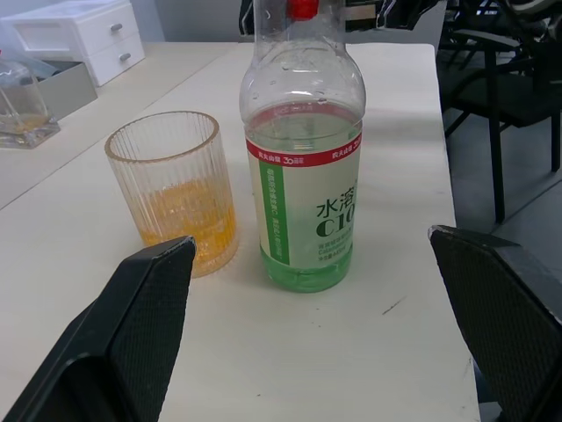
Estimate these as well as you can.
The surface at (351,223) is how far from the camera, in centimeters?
20.9 cm

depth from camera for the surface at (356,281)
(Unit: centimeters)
22.6 cm

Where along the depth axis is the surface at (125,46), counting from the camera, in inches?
24.8 in

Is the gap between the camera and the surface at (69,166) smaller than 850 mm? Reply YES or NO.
YES

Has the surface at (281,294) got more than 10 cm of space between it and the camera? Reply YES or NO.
YES

